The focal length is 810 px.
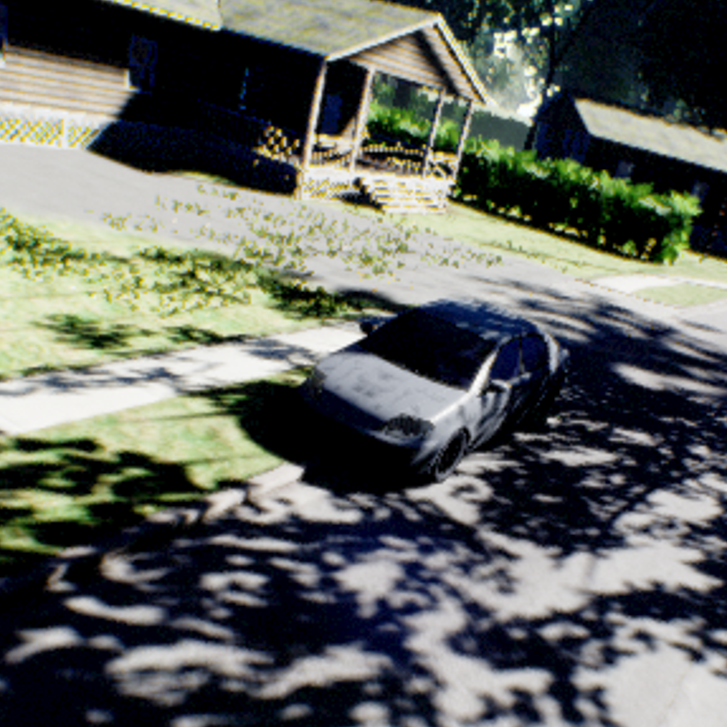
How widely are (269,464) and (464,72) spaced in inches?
1062

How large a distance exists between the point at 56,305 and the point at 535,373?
7084mm

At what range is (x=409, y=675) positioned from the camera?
6181 mm

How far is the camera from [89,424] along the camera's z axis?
29.2 ft

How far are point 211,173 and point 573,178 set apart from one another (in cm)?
1737

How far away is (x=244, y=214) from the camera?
75.0 ft

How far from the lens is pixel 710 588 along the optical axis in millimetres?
8425

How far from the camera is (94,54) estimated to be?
25.5 metres

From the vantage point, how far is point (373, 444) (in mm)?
8880

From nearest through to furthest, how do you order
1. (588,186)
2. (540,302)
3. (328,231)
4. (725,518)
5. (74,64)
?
(725,518), (540,302), (328,231), (74,64), (588,186)

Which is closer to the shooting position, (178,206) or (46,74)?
(178,206)

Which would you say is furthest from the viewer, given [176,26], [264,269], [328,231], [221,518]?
[176,26]

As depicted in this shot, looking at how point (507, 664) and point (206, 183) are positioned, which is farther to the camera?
point (206, 183)

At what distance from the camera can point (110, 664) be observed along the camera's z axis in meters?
5.74

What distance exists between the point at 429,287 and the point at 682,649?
13193 mm

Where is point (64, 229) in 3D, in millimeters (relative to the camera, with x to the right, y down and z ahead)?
(-5767, -2571, 16844)

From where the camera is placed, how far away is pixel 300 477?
351 inches

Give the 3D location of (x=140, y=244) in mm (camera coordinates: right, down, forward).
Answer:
(-4391, -2336, 17095)

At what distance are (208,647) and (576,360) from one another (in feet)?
38.3

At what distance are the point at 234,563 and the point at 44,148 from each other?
21.2m

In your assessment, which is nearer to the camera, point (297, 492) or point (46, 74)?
point (297, 492)

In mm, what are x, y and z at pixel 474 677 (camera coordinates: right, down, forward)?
(911, 2533, 6293)

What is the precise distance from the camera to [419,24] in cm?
2811
